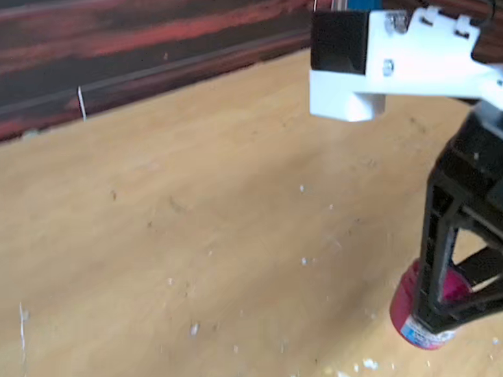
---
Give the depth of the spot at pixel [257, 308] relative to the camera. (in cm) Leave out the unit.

37.8

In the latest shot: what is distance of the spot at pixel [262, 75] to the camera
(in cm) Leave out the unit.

74.3

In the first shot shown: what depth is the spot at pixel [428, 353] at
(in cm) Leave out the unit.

34.0

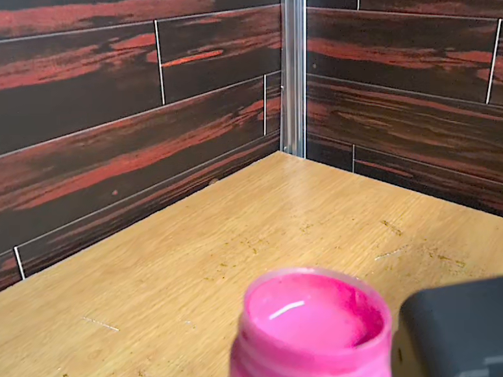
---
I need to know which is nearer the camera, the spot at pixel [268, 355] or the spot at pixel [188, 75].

spot at pixel [268, 355]

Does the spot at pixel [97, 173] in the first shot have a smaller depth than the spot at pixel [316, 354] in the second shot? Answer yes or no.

no

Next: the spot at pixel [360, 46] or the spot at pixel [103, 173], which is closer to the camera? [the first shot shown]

spot at pixel [360, 46]

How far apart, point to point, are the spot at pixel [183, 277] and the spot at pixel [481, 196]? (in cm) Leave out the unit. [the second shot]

46.5

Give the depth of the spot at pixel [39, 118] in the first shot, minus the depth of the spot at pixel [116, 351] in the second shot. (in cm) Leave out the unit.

15.9

